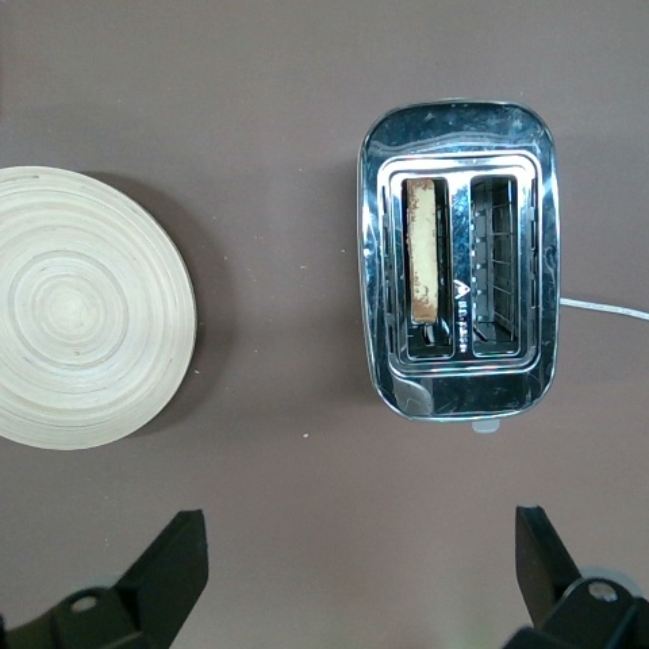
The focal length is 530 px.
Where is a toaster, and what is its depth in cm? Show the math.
Position in the image: (457, 192)
Edge pixels: (459, 100), (459, 419)
Size in pixels = 419 - 100 = 319 px
Actual size ≈ 24.5 cm
Distance from the camera = focal length * actual size / size in pixels = 530 * 24.5 / 319 = 40.7 cm
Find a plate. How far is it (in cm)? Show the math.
Position in the image: (79, 318)
Edge pixels: (78, 173), (78, 448)
Size in pixels = 448 - 173 = 275 px
Actual size ≈ 29.8 cm
Distance from the camera = focal length * actual size / size in pixels = 530 * 29.8 / 275 = 57.4 cm
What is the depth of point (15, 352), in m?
0.576
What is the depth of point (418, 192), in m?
0.383
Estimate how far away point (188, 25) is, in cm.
53.6
